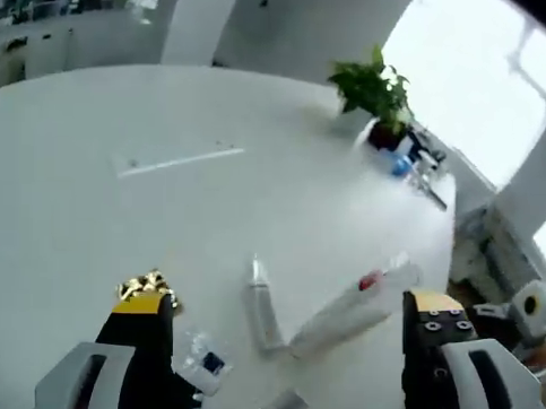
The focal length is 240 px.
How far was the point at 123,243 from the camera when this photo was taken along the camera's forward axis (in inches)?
10.59

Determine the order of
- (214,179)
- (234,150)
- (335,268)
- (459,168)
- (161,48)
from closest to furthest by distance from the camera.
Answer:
(335,268) < (214,179) < (234,150) < (459,168) < (161,48)

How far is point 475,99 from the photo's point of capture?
1.408 metres

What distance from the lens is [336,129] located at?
890 mm

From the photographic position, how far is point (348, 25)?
1849mm

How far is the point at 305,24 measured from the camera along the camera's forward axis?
2.083 m

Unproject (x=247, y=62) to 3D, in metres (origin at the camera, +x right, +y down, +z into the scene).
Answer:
(-0.347, -1.820, 2.700)

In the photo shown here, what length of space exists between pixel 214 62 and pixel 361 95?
2950 mm

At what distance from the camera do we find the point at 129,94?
512mm

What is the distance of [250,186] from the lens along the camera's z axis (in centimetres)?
44.7

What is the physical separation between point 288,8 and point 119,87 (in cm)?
255.6

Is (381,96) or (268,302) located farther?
(381,96)

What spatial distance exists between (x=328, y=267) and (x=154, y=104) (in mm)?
549

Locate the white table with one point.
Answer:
(65, 208)

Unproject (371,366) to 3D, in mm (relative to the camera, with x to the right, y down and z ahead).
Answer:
(140, 238, 269)

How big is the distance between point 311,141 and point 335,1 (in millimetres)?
2277

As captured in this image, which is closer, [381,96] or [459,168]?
[381,96]

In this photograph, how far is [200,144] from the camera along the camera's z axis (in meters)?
0.479
